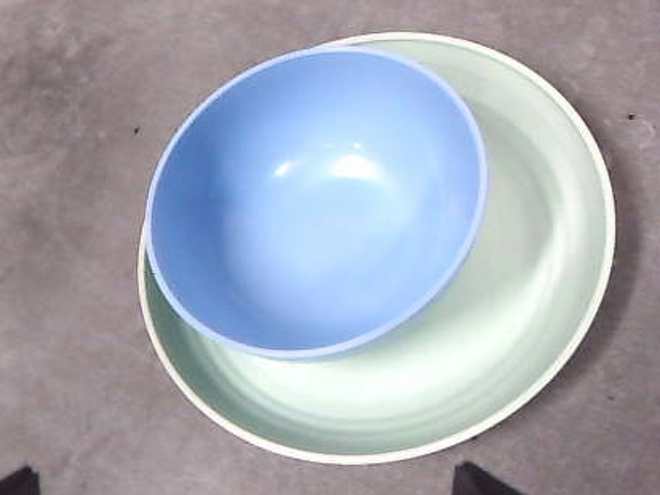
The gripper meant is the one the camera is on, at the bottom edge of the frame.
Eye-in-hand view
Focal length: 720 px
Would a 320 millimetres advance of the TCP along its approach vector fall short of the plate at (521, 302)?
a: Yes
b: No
b: No
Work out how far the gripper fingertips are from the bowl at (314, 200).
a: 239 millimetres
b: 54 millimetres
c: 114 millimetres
a: 239 millimetres
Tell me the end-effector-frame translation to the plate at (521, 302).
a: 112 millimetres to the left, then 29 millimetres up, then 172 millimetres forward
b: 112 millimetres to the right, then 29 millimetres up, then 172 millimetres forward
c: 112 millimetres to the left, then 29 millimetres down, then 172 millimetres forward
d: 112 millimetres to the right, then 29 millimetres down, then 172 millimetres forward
d: 112 millimetres to the right, then 29 millimetres down, then 172 millimetres forward
